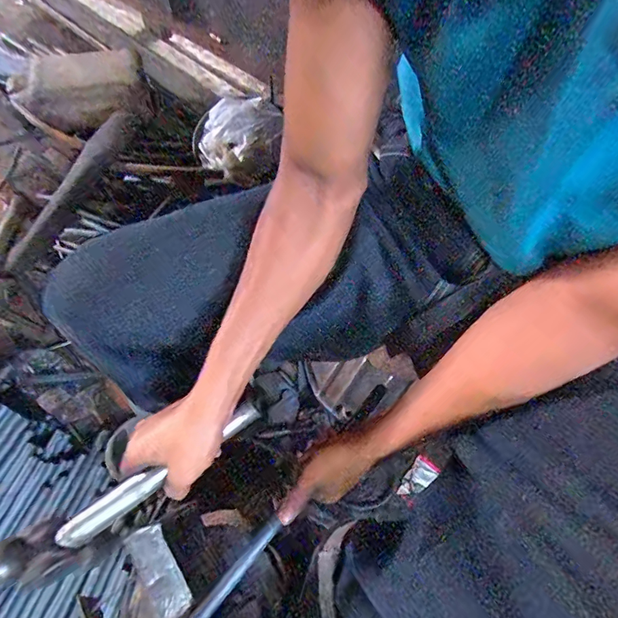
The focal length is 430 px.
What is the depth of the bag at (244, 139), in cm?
93.0
